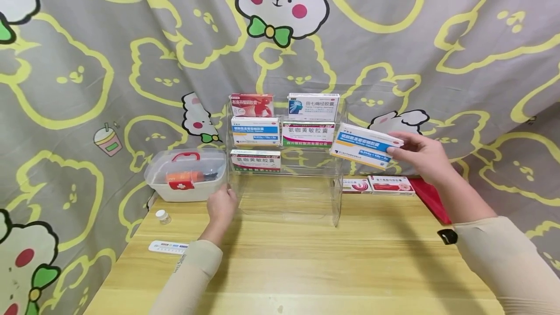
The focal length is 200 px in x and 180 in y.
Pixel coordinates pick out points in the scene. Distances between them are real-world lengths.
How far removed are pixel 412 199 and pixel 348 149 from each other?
0.373m

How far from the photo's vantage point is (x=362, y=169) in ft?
2.431

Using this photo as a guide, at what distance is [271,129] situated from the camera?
21.12 inches

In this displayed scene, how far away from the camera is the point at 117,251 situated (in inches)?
21.20

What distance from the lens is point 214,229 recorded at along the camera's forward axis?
444mm

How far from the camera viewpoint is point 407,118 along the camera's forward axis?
1.899ft

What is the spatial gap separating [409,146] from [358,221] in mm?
301

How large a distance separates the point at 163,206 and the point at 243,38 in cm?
60.1

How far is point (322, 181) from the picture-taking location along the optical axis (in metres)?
0.739

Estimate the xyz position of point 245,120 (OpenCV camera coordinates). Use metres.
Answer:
(-0.091, -0.108, 0.530)

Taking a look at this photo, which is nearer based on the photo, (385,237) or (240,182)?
(385,237)

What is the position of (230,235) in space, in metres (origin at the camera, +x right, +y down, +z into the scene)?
(-0.139, 0.243, 0.575)

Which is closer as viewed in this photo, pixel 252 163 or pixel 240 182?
pixel 252 163

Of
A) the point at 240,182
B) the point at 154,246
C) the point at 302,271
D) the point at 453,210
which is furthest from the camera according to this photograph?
the point at 240,182

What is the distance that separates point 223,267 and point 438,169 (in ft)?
1.706

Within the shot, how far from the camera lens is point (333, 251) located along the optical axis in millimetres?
534

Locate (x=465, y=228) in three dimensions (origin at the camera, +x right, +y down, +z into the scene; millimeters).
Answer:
(283, 118, 310)

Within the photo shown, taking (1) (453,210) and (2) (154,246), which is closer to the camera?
(1) (453,210)

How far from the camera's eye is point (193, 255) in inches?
15.13

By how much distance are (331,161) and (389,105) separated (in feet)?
0.864

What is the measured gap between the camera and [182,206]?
2.191ft

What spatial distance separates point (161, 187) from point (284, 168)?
15.82 inches

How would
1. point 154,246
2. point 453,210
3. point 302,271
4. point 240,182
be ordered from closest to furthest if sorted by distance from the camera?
point 453,210
point 302,271
point 154,246
point 240,182
